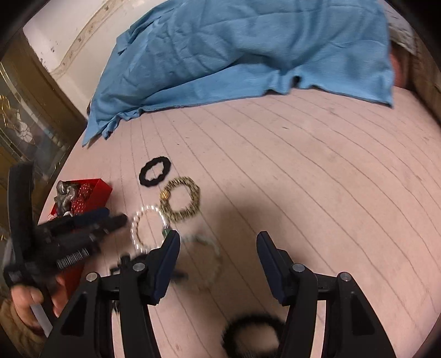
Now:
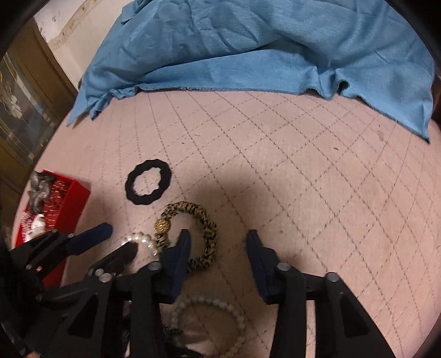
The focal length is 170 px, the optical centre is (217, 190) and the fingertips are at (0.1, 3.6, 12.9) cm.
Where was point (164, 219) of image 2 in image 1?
[166, 190]
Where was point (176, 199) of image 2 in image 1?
[174, 178]
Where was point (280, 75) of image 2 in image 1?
[249, 84]
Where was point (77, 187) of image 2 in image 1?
[101, 184]
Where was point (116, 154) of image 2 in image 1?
[130, 160]
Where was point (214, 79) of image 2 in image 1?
[199, 96]
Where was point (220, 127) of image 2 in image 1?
[203, 130]
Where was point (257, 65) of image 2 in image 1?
[230, 79]
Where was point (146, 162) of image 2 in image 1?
[153, 160]
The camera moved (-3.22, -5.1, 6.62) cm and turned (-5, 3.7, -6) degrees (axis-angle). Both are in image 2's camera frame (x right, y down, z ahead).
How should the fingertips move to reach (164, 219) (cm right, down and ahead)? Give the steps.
Match in image 1: (166, 190)
Lens distortion: small
Without the rotation = (166, 190) rotated by (5, -3.7, 6) degrees = (155, 169)
Disparity in y = 169 - 219 = -50 px
Pixels from centre = 169 - 190 = -21 px
Depth = (focal length * move down - pixels from centre * move ahead) / disparity = (170 * (-5.1) - (-21) * 6.62) / (-50) = (-867 - (-139.02)) / (-50) = -727.98 / (-50) = 14.6 cm
Right of the camera: about -4.7 cm
Down from the camera: about 2.6 cm
Offset = (right, down, depth) - fingertips = (-4.7, 2.6, 14.6) - (0.1, 3.6, 12.9) = (-4.8, -1.0, 1.7) cm
Would closing now pinch that exact spot? no
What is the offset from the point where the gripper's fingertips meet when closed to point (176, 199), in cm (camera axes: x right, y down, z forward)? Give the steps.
Match in image 1: (174, 178)
Lens distortion: small
Without the rotation = (174, 178) rotated by (5, -3.7, 6) degrees = (164, 157)
Disparity in y = 157 - 199 = -42 px
Pixels from centre = 157 - 190 = -33 px
Depth = (focal length * move down - pixels from centre * move ahead) / disparity = (170 * (-5.1) - (-33) * 6.62) / (-42) = (-867 - (-218.46)) / (-42) = -648.54 / (-42) = 15.4 cm
Right of the camera: about -3.9 cm
Down from the camera: about 0.8 cm
Offset = (right, down, depth) - fingertips = (-3.9, 0.8, 15.4) - (0.1, 3.6, 12.9) = (-4.0, -2.8, 2.5) cm
Would closing now pinch that exact spot? no
